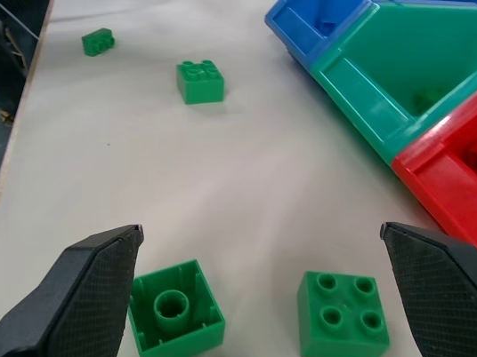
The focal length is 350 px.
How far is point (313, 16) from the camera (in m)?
0.356
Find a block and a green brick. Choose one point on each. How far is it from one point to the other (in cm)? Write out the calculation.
Block: pixel (200, 80), depth ≈ 26.8 cm
Green brick: pixel (180, 297), depth ≈ 13.1 cm
Offset in the image plane ≈ 13.3 cm
Depth offset = 26.8 - 13.1 = 13.7 cm
Total distance = √(offset in the image plane² + depth offset²) = √(13.3² + 13.7²) = 19.1 cm
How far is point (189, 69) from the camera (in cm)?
27.0
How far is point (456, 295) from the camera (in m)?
0.070
